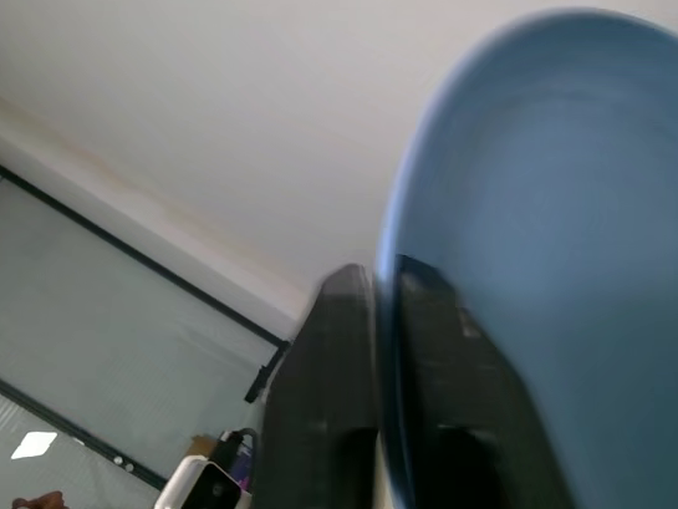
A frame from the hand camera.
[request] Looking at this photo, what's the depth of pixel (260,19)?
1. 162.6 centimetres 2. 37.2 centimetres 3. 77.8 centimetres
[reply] 3. 77.8 centimetres
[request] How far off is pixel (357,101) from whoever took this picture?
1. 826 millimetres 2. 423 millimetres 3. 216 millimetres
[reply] 1. 826 millimetres
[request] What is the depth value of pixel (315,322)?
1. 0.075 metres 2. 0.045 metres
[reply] 1. 0.075 metres
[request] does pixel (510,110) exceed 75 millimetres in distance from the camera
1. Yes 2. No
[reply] 1. Yes
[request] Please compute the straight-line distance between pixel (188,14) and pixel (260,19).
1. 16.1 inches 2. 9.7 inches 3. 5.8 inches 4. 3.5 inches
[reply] 3. 5.8 inches
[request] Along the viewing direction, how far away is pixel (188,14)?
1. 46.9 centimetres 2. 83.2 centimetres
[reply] 2. 83.2 centimetres
